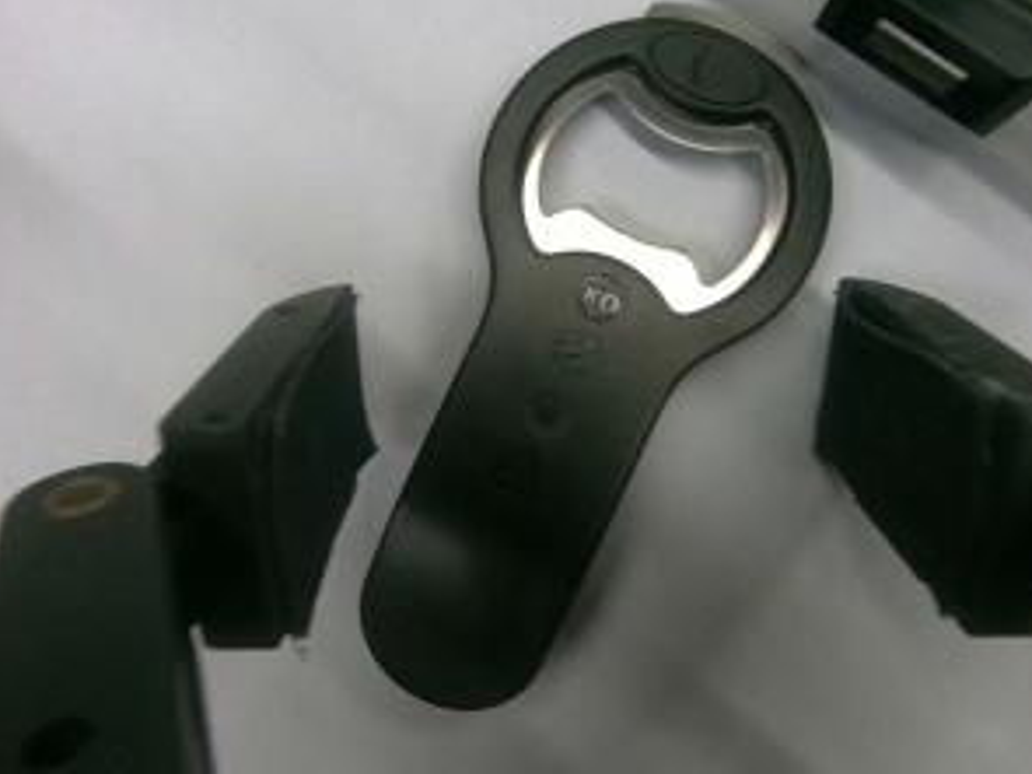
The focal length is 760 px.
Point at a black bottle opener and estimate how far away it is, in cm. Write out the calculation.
Location: (603, 320)
Edges: (364, 617), (752, 47)
Span in the image = sqrt((752 - 364)^2 + (617 - 47)^2) = 690 px
Actual span ≈ 9.1 cm
Distance = focal length * actual span / span in the image = 760 * 9.1 / 690 = 10.0 cm
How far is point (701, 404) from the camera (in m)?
0.106
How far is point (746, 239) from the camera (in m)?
0.105
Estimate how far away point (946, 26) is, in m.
0.085
